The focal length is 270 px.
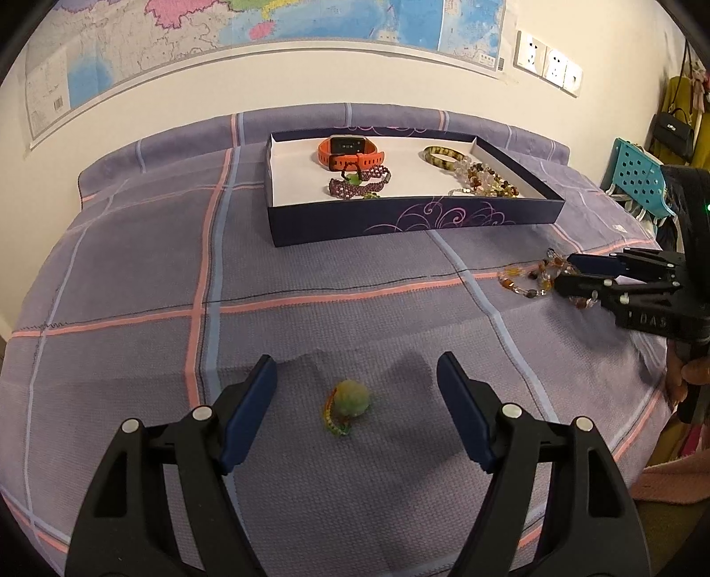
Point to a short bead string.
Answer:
(351,400)

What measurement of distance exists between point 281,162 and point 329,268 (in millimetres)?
178

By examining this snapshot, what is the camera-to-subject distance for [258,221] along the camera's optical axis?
198mm

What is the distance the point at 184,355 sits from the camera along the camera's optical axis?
0.389 feet

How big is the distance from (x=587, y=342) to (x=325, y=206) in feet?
0.678

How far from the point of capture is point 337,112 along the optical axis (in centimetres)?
34.8

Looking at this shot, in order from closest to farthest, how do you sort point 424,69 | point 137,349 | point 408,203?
1. point 137,349
2. point 408,203
3. point 424,69

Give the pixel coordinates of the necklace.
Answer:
[524,280]

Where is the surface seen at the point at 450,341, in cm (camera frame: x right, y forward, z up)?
(5.1, 13.9, -3.0)

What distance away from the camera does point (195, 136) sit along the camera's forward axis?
11.95 inches

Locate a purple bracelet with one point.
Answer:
[343,189]

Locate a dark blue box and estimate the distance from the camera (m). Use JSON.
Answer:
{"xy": [400, 222], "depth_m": 0.192}

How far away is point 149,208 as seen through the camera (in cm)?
20.4

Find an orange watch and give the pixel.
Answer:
(351, 153)

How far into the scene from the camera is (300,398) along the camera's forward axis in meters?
0.113

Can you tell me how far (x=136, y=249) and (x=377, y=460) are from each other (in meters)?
0.226

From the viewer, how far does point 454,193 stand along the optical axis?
0.253 meters

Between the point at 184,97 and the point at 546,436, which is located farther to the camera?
the point at 184,97

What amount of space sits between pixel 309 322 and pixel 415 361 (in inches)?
2.27

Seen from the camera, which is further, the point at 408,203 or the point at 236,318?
the point at 408,203

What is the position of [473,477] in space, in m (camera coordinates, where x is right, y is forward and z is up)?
(0.051, 0.090, -0.083)

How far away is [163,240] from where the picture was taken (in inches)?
6.95

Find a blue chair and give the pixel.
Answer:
(639, 173)
